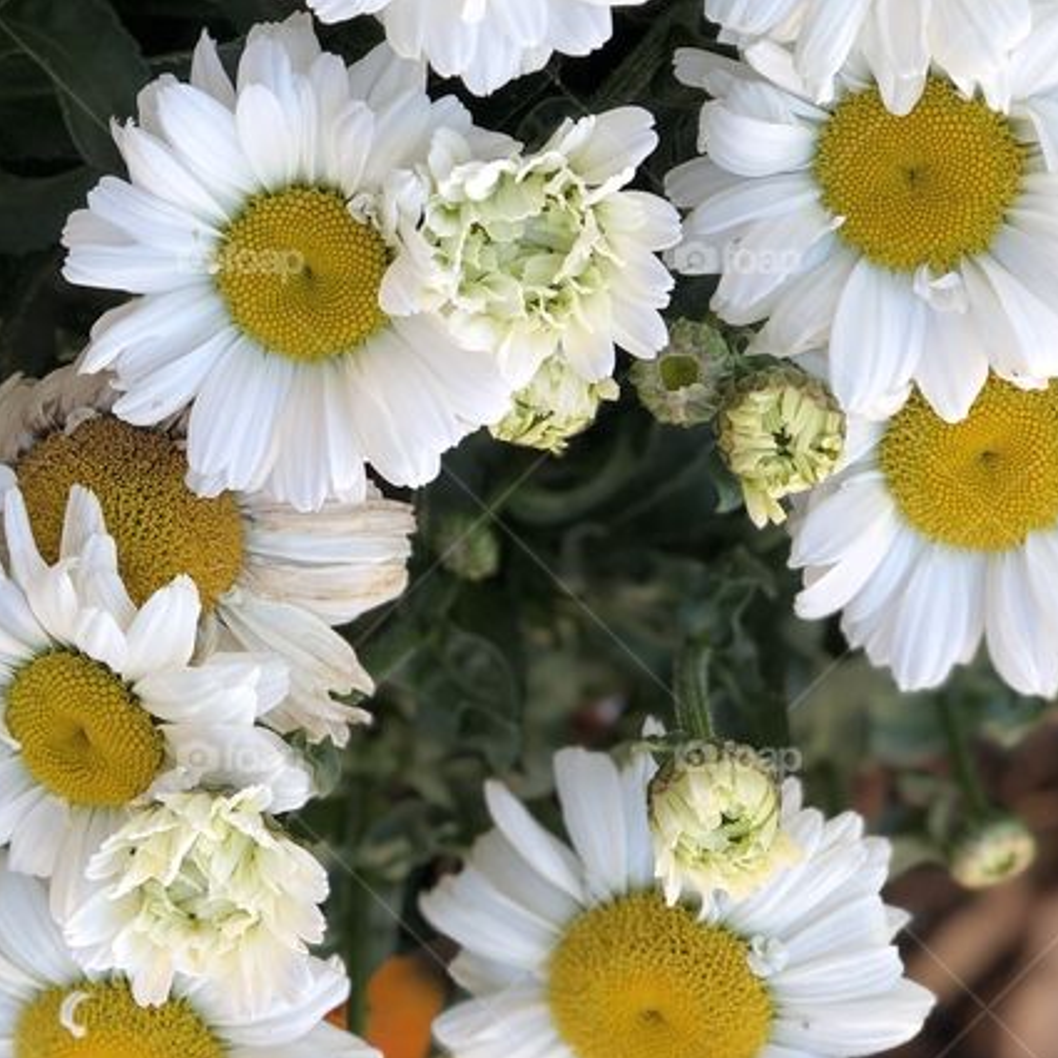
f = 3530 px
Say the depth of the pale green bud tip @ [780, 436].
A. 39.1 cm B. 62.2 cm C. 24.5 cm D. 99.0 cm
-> A
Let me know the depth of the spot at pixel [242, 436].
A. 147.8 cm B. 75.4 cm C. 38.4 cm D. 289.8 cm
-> C
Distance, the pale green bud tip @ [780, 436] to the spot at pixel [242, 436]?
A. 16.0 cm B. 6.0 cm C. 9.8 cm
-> B
